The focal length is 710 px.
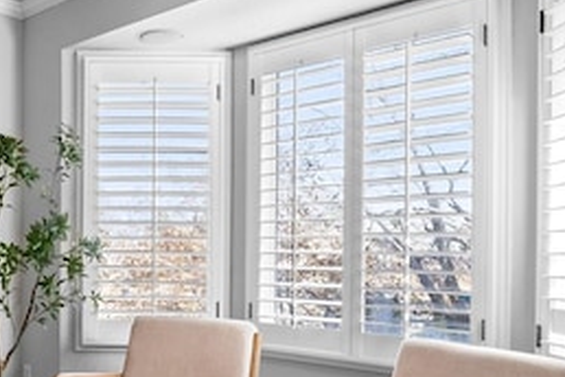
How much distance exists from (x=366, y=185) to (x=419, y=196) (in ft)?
0.85

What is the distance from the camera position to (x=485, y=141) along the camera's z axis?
10.6 ft

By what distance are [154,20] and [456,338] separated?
208 centimetres

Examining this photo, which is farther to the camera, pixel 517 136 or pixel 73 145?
pixel 73 145

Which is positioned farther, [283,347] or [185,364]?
[283,347]

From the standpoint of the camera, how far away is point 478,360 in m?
2.37

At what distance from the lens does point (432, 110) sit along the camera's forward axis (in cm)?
337

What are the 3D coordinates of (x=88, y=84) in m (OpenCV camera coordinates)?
(-1.11, -0.60, 4.03)

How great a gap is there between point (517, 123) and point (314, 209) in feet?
3.21

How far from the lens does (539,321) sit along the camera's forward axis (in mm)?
2989

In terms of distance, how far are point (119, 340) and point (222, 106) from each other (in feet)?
4.73

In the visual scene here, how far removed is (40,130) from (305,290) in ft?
5.93

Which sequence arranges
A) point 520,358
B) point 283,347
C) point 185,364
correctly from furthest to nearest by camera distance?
point 283,347
point 185,364
point 520,358

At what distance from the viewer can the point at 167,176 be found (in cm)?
396

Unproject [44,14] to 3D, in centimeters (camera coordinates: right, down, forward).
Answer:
(-141, -104, 416)

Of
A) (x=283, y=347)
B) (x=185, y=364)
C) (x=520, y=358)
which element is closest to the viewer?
(x=520, y=358)

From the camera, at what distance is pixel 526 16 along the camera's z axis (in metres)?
3.22

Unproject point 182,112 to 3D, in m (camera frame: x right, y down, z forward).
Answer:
(-0.57, -0.42, 4.02)

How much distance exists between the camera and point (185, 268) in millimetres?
3928

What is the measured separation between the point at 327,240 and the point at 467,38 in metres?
1.08

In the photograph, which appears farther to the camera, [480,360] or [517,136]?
[517,136]

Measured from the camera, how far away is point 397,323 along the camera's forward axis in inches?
134

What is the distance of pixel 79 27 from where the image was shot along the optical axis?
13.0ft
